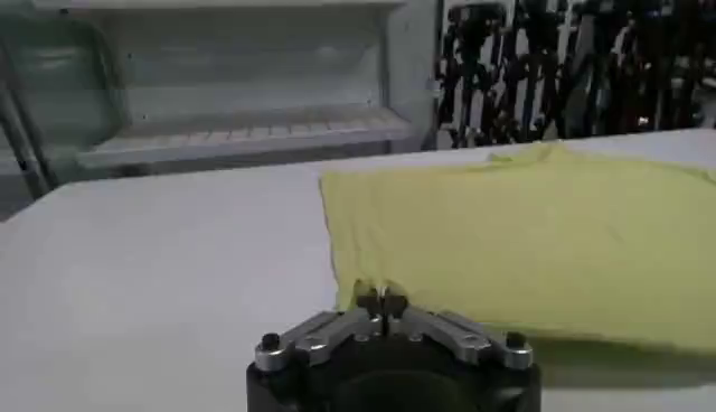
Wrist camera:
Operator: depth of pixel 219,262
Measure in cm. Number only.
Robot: 35
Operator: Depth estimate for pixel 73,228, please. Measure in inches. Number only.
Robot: 17
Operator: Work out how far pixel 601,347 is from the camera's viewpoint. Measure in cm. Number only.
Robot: 24
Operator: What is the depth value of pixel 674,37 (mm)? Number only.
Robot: 1329
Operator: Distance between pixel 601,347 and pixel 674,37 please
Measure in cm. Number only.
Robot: 163
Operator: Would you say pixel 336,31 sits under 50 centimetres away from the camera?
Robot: No
